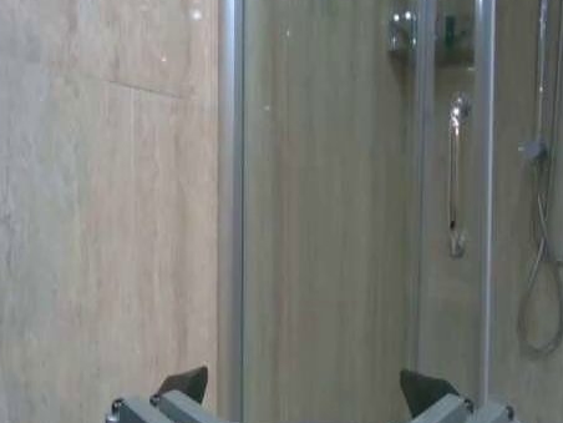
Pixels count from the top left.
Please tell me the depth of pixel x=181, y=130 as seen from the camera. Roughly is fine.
70 centimeters

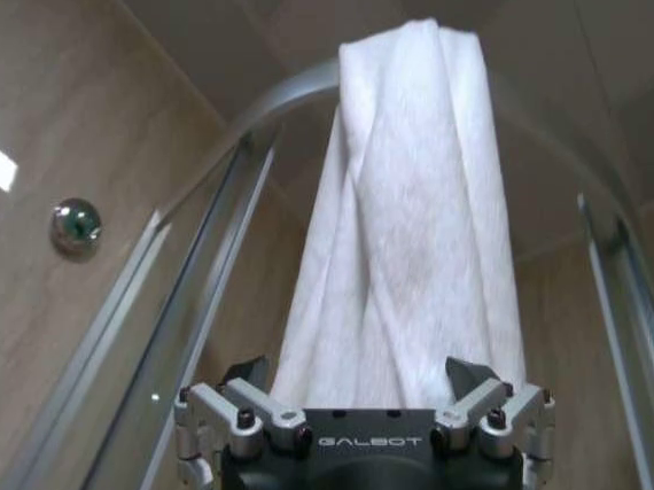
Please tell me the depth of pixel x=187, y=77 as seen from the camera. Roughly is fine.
107 centimeters

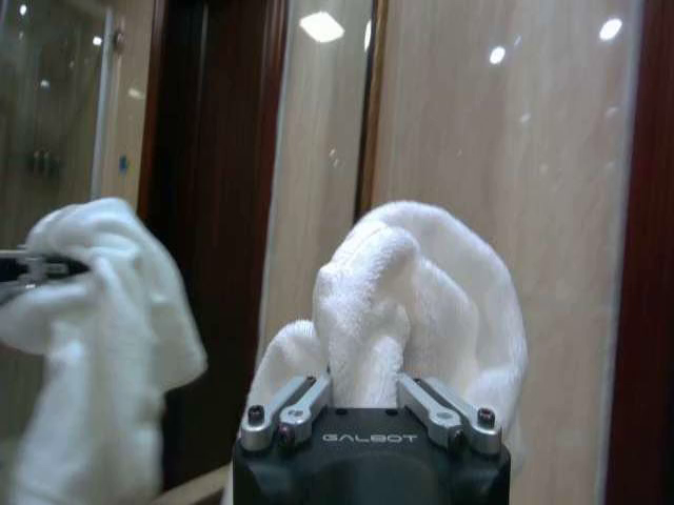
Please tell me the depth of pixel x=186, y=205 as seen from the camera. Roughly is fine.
131 centimeters

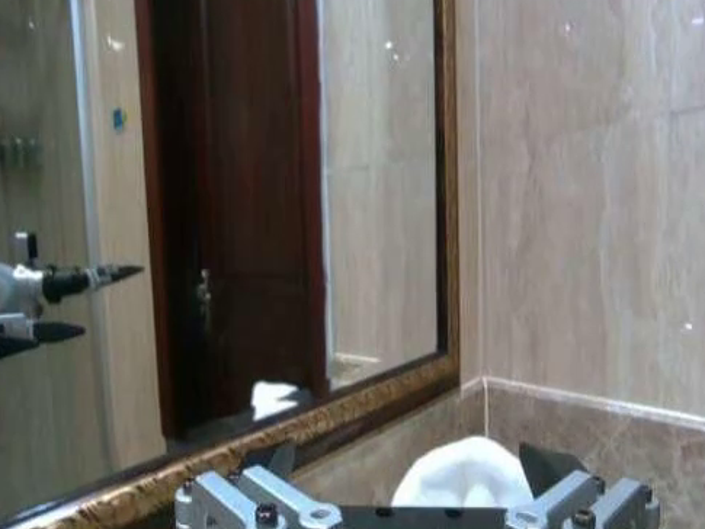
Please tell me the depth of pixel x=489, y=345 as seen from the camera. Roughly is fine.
73 centimeters

